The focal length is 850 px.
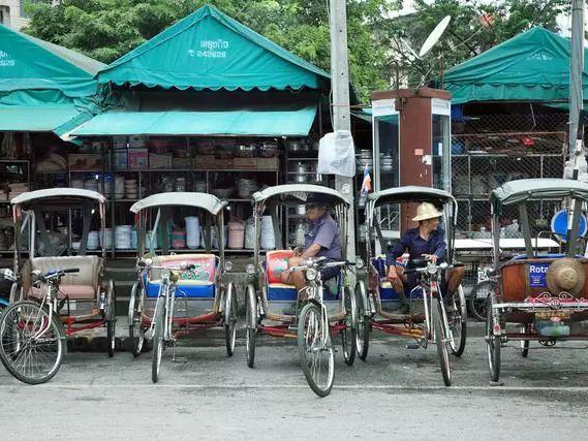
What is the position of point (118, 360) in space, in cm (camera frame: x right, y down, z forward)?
(-211, 169, 1019)

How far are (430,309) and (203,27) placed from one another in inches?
343

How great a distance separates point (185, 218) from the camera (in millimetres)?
15148

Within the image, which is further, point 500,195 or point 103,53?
point 103,53

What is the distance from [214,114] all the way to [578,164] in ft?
20.1

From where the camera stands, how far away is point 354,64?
2662cm

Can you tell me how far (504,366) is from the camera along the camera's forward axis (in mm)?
9495

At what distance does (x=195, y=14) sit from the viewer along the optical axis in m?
15.4

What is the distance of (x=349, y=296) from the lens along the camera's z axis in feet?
30.7

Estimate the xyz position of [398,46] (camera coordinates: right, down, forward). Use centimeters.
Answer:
(366, -609, 2975)

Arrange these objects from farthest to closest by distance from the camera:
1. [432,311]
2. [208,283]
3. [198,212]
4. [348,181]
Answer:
[198,212] > [348,181] > [208,283] > [432,311]

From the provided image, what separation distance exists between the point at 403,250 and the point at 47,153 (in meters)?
8.53

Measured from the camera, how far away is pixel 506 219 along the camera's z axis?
15.8 meters

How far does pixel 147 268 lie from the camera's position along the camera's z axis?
9376 mm

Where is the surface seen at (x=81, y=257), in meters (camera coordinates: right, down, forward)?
(-2.57, 0.45, 10.21)

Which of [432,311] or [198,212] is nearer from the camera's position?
[432,311]

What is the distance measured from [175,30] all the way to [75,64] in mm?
2280

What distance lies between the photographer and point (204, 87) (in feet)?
49.7

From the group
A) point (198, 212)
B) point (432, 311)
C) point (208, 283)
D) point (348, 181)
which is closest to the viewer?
point (432, 311)

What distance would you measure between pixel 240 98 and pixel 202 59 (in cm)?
104

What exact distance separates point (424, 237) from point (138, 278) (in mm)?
3354

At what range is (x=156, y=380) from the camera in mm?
8541

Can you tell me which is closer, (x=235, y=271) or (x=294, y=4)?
(x=235, y=271)
